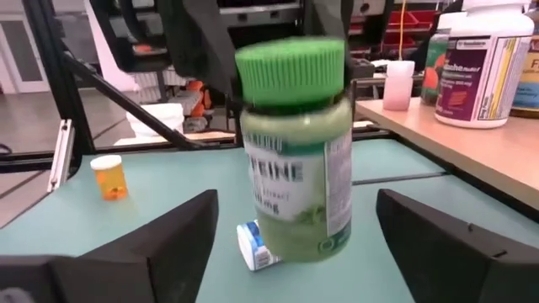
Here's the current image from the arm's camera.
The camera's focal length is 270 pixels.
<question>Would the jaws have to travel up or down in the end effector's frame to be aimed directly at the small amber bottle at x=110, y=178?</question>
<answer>Down.</answer>
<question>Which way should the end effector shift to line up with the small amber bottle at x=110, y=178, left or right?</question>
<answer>Left.</answer>
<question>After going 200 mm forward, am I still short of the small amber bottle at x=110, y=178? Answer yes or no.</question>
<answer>Yes.</answer>
